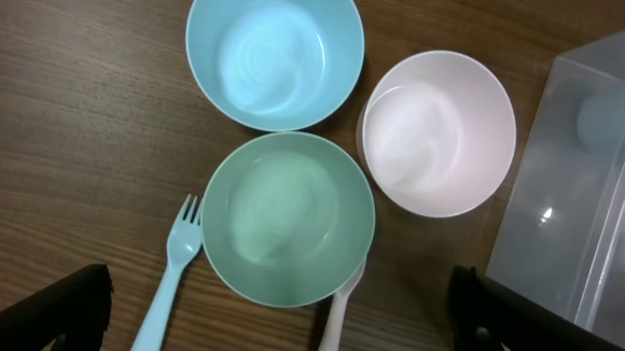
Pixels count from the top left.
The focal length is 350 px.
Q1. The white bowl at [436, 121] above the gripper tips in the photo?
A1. Yes.

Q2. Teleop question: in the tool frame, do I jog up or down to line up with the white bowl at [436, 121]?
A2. Down.

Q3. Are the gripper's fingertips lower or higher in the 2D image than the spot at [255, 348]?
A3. Higher.

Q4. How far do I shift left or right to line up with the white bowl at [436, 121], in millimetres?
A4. 132 mm right.

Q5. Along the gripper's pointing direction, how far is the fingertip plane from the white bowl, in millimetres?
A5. 208 mm.

